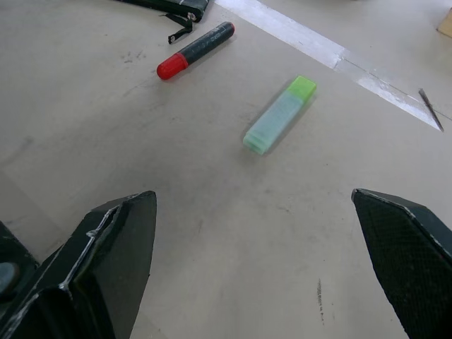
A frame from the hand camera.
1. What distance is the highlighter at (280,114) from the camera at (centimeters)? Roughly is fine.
23 centimeters.
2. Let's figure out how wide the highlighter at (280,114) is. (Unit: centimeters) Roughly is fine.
2 centimeters.
